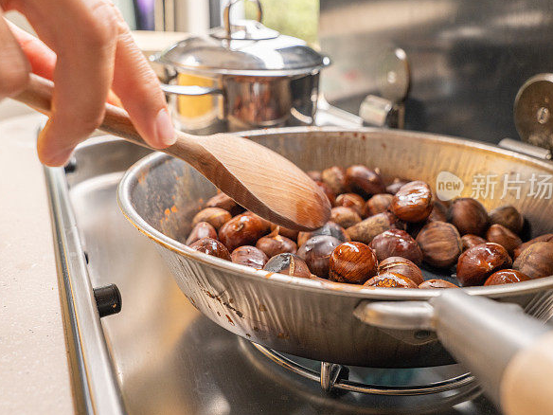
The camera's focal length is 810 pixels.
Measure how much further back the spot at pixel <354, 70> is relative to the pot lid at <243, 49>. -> About 14.7 centimeters
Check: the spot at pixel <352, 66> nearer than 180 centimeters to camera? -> Yes
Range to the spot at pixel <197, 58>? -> About 68.0 centimeters
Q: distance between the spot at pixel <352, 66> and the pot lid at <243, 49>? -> About 18.4 centimeters
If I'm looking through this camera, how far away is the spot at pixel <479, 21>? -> About 63.4 centimeters
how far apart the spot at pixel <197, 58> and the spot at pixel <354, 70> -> About 20.5 centimeters
